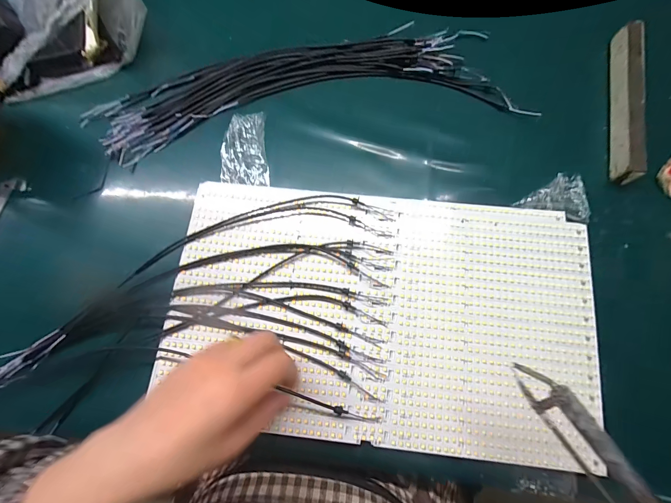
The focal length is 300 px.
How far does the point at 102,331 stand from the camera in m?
0.31

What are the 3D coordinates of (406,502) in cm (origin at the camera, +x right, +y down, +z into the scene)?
(8.1, 28.5, 34.3)

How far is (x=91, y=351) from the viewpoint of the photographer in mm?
310

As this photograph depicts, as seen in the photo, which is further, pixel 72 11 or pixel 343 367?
pixel 72 11

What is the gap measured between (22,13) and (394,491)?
75.3cm

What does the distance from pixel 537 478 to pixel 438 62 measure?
18.30 inches

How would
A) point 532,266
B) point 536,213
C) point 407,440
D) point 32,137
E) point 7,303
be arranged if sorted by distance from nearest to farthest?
point 407,440 → point 532,266 → point 536,213 → point 32,137 → point 7,303

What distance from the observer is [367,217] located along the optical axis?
32.8 cm

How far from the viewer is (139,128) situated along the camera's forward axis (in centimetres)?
37.5

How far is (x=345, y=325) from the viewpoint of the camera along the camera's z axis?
0.30m

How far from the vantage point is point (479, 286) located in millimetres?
308

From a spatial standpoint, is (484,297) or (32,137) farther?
(32,137)

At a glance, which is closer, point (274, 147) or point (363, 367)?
point (363, 367)

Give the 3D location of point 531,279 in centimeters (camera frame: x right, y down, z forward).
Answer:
(20.0, 2.9, 30.8)

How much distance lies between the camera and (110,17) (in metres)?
0.40

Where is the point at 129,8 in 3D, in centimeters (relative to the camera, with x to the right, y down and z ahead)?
(-25.0, -29.4, 36.5)

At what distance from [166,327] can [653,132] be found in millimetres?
597

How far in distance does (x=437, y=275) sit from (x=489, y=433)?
0.497ft

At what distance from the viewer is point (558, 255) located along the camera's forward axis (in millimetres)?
313

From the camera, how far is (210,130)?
381 millimetres

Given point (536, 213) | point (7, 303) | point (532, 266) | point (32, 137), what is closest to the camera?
point (532, 266)

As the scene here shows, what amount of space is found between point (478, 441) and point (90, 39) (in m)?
0.63

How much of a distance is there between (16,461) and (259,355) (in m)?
0.19
